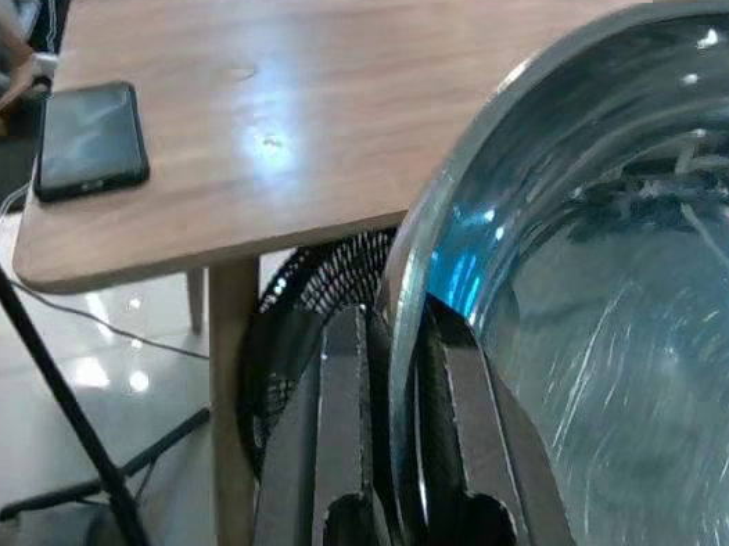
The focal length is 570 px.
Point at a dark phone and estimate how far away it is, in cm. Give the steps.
Location: (93, 140)
Edges: (39, 150), (140, 131)
Size in pixels = √((140 − 39)² + (150 − 131)²) = 103 px
Physical size ≈ 6.7 cm
Depth = focal length × physical size ÷ size in pixels = 570 × 6.7 ÷ 103 = 37.1 cm
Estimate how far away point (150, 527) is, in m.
0.871
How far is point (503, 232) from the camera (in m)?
0.121
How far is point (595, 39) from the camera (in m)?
0.103
